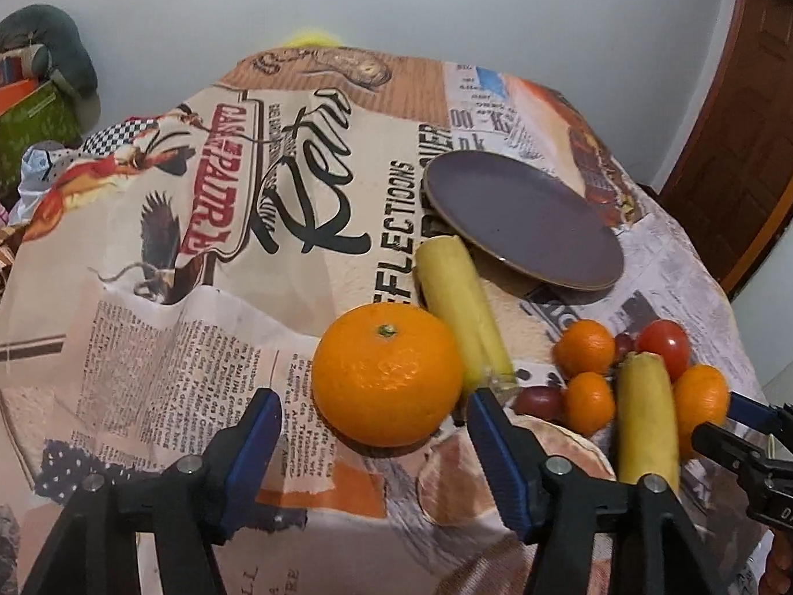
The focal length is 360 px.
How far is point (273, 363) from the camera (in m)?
0.173
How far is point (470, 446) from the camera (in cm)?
13.9
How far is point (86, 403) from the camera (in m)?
0.158
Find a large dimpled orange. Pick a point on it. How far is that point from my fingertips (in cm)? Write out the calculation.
Where the fingertips would meet: pixel (375, 395), depth ≈ 13.1 cm
Large dimpled orange: pixel (387, 373), depth ≈ 13.4 cm
Forward = object depth - fingertip depth = 13.4 - 13.1 = 0.3 cm
Right of the fingertips ≈ 0.5 cm
Down from the fingertips ≈ -0.8 cm
Distance = √(forward² + right² + down²) = √(0.3² + 0.5² + (-0.8)²) = 1.0 cm
